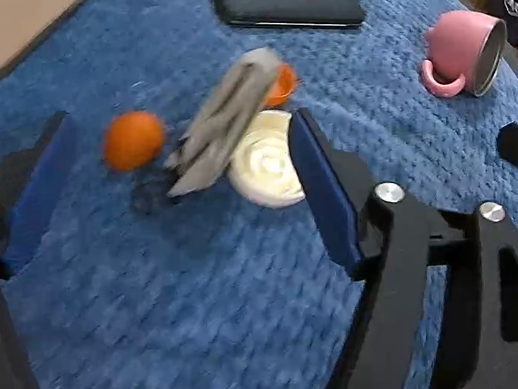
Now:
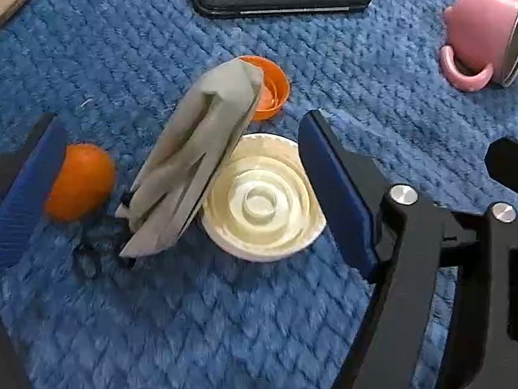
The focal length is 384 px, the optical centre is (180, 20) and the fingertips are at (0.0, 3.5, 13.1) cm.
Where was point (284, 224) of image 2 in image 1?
[290, 180]
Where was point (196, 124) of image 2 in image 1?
[236, 88]
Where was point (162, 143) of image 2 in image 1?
[213, 101]
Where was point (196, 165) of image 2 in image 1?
[230, 123]
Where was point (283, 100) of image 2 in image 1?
[289, 92]
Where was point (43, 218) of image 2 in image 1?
[105, 169]
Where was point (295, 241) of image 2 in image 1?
[298, 194]
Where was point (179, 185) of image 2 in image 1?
[217, 139]
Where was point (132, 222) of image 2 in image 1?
[182, 165]
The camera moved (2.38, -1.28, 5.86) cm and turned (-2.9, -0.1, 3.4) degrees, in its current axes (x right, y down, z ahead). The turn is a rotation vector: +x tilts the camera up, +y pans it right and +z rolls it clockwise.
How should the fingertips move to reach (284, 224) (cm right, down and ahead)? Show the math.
Match in image 1: (290, 180)
Lens distortion: too large to triangulate
Estimated depth ~ 14.6 cm
Right of the camera ~ 4.5 cm
Down from the camera ~ 8.9 cm
From the fingertips = (right, down, depth) - fingertips = (4.5, 8.9, 14.6) - (0.0, 3.5, 13.1) = (4.5, 5.4, 1.5) cm
Is that point where the fingertips would close? no
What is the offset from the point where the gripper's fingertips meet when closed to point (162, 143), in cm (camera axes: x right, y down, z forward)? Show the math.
Match in image 1: (213, 101)
Lens distortion: small
Without the rotation = (213, 101) rotated by (2.9, 0.1, -3.4) degrees = (217, 79)
Shift in y = 79 - 143 = -64 px
Pixels from centre = 79 - 20 = 59 px
Depth = (focal length * move down - pixels from centre * move ahead) / shift = (384 * (-1.28) - 59 * 5.86) / (-64) = (-491.52 - 345.74) / (-64) = -837.26 / (-64) = 13.1 cm
Right of the camera = (x - centre x) * depth / focal length = (162 - 180) * 13.1 / 384 = -0.6 cm
Down from the camera = (y - centre y) * depth / focal length = (143 - 20) * 13.1 / 384 = 4.2 cm
From the fingertips = (right, down, depth) - fingertips = (-0.6, 4.2, 13.1) - (0.0, 3.5, 13.1) = (-0.6, 0.7, 0.0) cm
Is that point where the fingertips would close? yes
